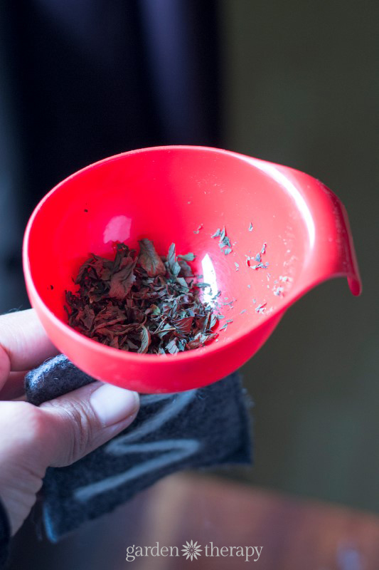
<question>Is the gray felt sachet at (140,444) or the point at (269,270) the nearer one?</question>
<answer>The point at (269,270).</answer>
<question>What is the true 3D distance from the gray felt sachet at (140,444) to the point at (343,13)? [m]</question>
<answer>0.209 meters.</answer>
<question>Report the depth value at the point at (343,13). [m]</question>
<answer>0.358 meters.</answer>
